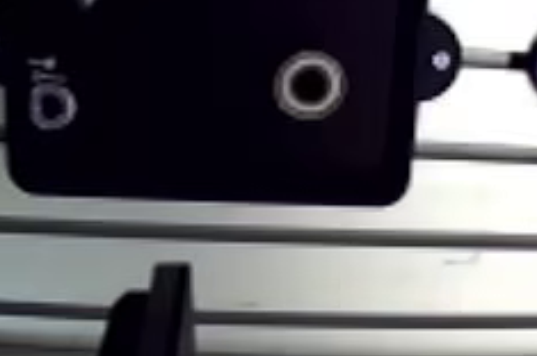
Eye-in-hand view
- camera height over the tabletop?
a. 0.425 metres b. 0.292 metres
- a
